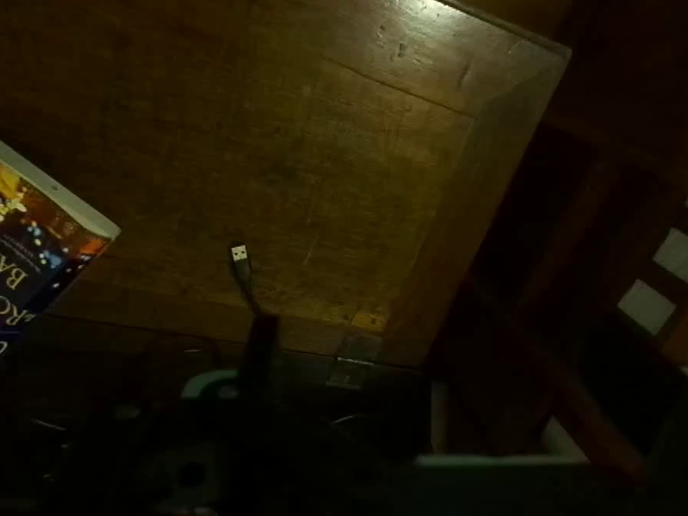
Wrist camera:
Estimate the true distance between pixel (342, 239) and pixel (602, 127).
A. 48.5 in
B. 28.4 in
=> B
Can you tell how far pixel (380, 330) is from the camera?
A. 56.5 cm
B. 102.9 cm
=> A
